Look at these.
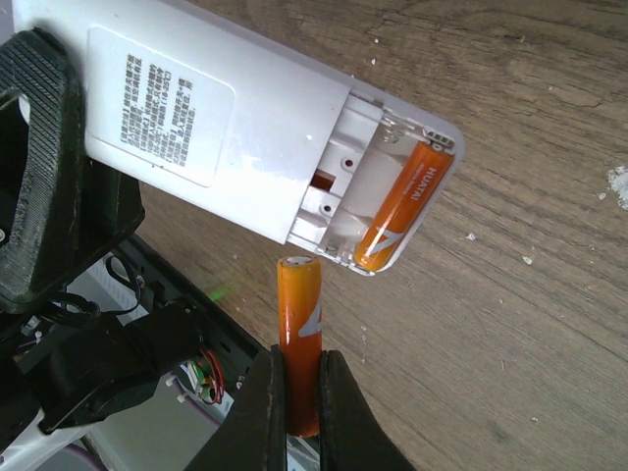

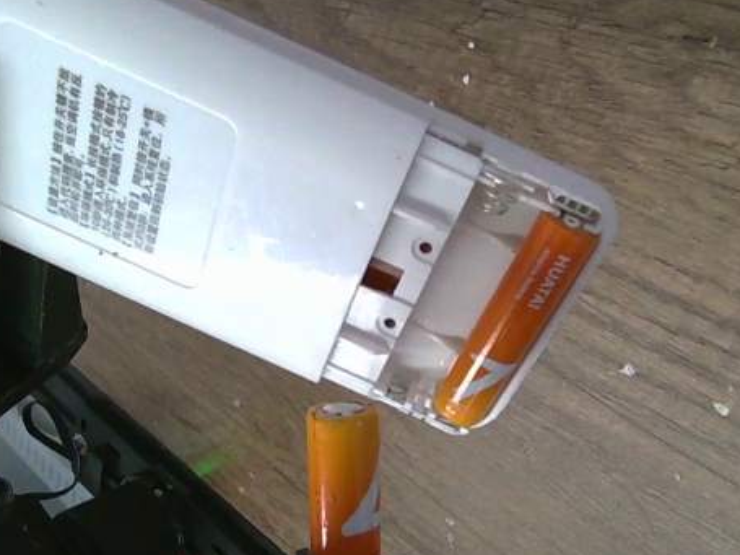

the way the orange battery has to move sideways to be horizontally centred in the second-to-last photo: left.
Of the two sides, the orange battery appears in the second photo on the right.
